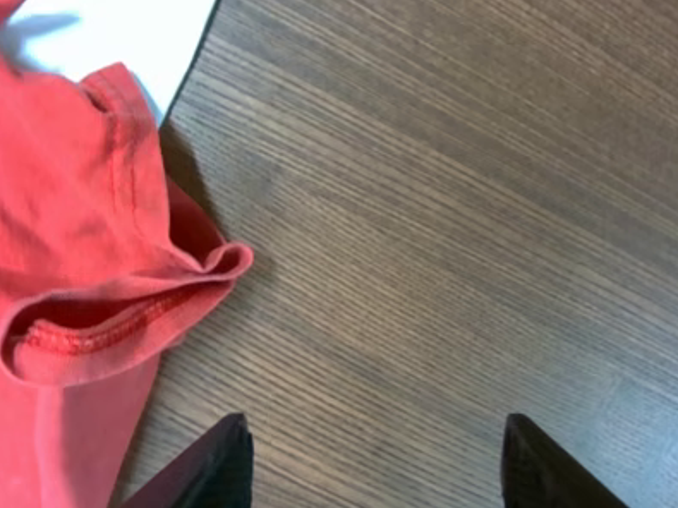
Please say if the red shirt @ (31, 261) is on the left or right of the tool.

Left.

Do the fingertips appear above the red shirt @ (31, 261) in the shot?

No.

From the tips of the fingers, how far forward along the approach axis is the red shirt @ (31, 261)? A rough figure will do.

9 cm.

